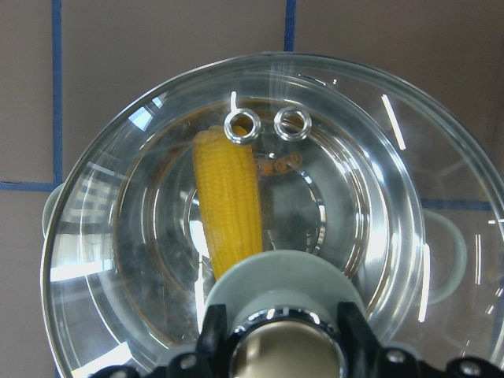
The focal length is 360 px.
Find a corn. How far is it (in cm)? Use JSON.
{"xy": [224, 164], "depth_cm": 24.3}
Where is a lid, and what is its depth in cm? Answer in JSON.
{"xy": [366, 209], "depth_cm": 25.8}
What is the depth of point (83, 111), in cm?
38.5
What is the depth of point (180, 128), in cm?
22.1
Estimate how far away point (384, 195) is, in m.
0.244
